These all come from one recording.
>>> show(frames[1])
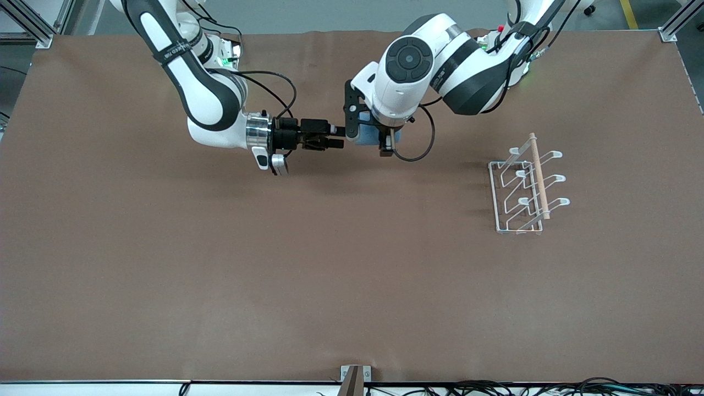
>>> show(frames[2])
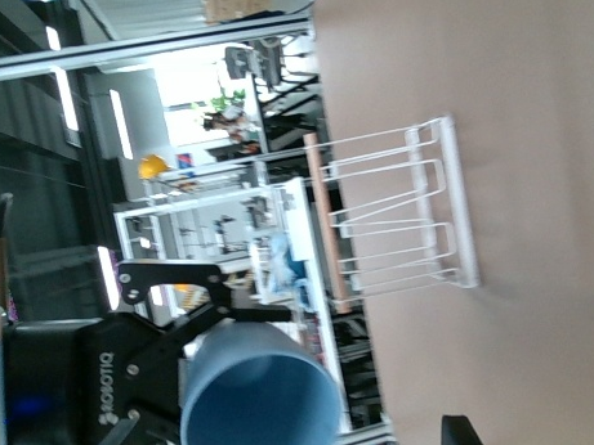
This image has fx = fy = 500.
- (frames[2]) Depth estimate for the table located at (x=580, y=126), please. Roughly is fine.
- Approx. 40 centimetres
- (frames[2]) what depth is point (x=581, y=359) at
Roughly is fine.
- Approx. 45 centimetres
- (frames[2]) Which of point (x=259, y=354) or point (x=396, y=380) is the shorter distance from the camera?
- Point (x=259, y=354)
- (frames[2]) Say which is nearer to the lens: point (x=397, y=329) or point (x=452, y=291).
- Point (x=452, y=291)
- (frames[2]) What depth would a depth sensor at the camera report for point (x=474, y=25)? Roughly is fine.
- Approx. 53 centimetres
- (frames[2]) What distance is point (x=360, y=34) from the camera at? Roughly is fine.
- Approx. 94 centimetres
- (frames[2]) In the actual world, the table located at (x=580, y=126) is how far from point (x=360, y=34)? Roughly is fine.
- Approx. 61 centimetres
